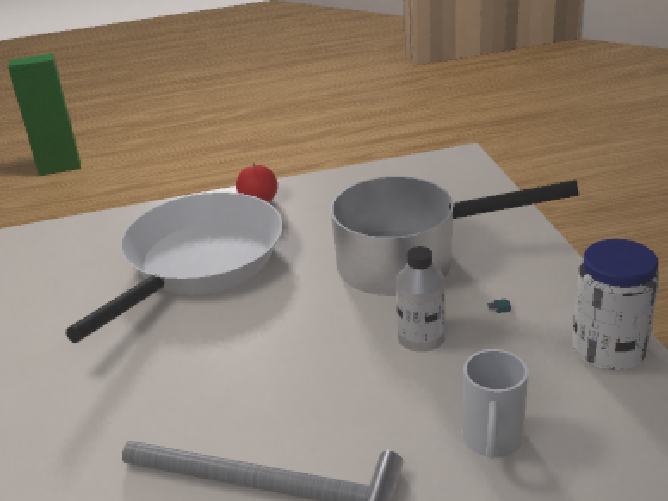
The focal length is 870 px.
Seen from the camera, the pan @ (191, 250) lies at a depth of 131.6 cm.
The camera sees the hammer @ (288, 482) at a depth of 89.3 cm.
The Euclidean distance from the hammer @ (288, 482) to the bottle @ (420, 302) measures 27.8 cm.
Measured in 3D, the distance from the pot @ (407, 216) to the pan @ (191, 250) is 33.0 cm.
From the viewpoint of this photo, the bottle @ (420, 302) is 104.4 cm away.
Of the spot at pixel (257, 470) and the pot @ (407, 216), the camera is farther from the pot @ (407, 216).
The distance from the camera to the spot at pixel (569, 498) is 88.0 cm.
